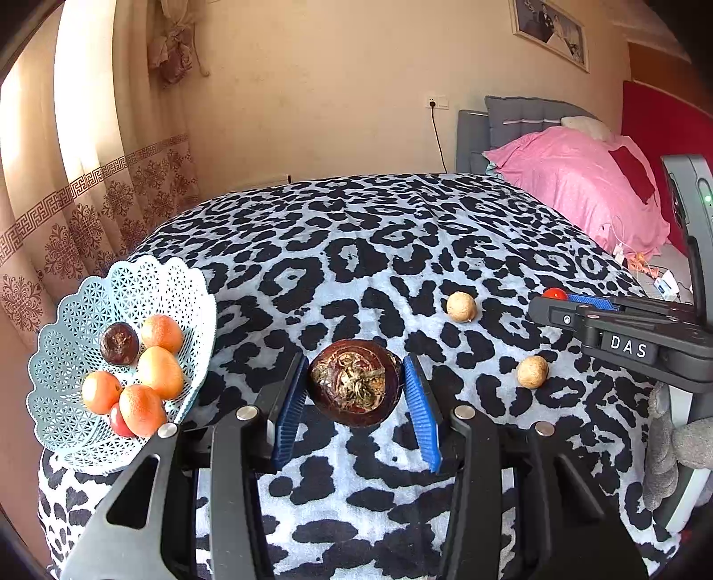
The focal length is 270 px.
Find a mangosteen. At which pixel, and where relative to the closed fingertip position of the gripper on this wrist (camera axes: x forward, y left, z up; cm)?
(355, 383), offset (-2.7, -0.1, 0.0)

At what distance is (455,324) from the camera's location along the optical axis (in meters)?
0.234

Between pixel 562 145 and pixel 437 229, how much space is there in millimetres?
1455

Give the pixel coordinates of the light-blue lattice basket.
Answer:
(67, 357)

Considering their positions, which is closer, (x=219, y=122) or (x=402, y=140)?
(x=219, y=122)

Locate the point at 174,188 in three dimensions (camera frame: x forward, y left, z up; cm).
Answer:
(113.2, 93.6, 54.5)

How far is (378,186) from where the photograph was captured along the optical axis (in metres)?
0.479

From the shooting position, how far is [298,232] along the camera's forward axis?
353mm

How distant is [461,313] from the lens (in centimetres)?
22.2

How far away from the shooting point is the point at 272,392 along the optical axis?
8.7 cm

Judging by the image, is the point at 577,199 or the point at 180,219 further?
the point at 577,199

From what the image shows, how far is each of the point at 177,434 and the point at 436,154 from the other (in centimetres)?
188.3

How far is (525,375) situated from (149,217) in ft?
4.369

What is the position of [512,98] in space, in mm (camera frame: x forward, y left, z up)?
(1242, -1046, 1281)

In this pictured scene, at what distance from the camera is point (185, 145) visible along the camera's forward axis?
1.205 meters

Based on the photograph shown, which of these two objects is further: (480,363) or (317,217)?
(317,217)

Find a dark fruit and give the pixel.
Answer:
(119, 342)

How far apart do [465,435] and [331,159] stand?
1.685m

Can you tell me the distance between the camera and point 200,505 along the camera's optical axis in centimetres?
11.3

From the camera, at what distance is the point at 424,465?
14.4 cm
